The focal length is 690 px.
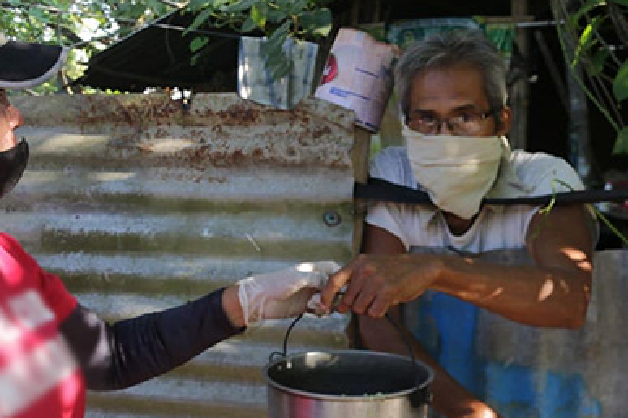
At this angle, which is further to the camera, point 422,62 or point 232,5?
point 232,5

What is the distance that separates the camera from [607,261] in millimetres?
2258

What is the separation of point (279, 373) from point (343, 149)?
784 mm

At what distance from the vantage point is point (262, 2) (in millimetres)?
2982

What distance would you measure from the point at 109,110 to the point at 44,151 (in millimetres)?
313

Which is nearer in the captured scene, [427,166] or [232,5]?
[427,166]

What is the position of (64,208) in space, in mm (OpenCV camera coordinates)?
(-958, -4, 2585)

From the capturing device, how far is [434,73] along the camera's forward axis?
2.33m

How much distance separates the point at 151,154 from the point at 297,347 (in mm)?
879

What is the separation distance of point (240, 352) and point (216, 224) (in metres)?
0.47

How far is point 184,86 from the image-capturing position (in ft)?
19.4

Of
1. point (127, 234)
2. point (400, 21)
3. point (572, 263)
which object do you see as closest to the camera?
point (572, 263)

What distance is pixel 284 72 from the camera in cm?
298

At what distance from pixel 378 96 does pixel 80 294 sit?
133 cm

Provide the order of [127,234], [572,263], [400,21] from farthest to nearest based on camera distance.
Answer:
[400,21] > [127,234] > [572,263]

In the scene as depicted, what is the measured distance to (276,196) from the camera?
2415 mm

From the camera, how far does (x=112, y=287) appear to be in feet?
8.30

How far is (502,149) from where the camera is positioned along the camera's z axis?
230cm

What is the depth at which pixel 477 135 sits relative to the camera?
91.8 inches

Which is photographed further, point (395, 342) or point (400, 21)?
point (400, 21)

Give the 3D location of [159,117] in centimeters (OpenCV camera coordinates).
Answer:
(-56, -33, 248)

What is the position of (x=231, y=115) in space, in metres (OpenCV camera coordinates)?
(-0.29, -0.33, 2.43)

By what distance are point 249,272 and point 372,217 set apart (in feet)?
1.55
